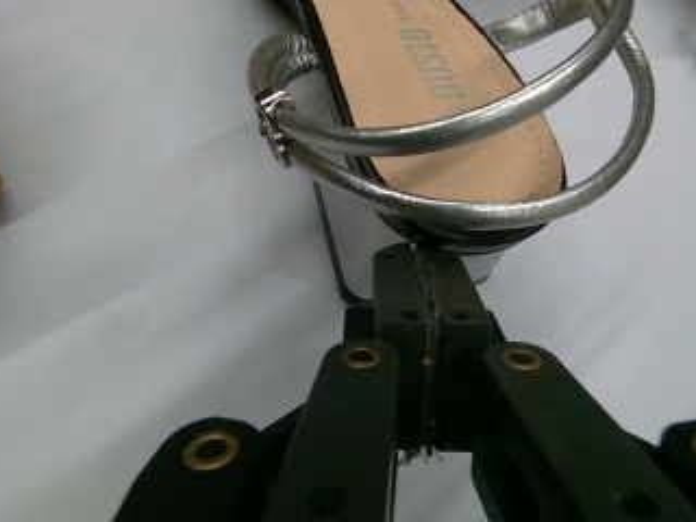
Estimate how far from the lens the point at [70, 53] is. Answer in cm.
Somewhere near 17.4 cm.
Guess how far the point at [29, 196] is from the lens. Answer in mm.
Maybe 149 mm.
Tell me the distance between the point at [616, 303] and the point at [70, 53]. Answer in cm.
Looks like 21.0 cm.
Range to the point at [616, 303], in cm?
Close to 15.4 cm.
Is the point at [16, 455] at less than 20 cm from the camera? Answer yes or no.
yes
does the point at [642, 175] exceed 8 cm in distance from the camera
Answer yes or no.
yes
